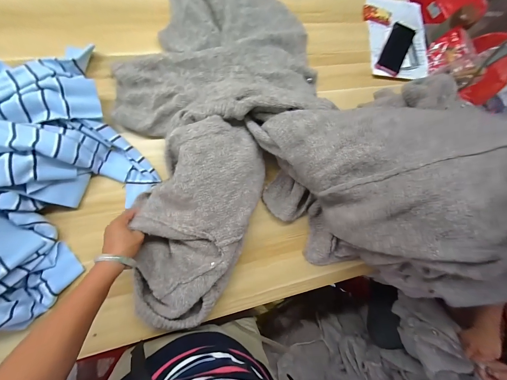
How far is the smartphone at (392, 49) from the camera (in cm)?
70.0
